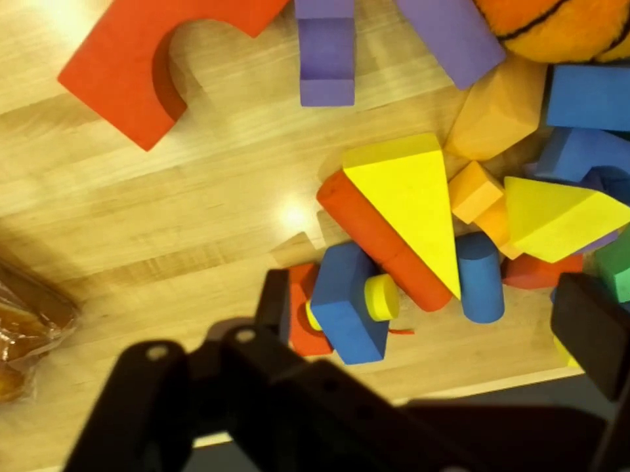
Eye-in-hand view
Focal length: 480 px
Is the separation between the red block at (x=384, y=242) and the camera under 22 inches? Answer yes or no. Yes
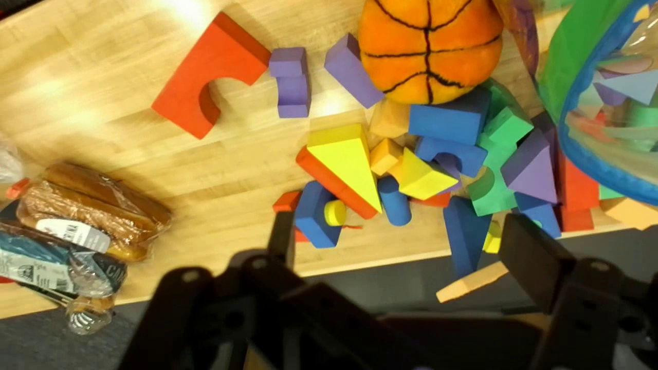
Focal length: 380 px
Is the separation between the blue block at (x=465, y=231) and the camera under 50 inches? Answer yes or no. Yes
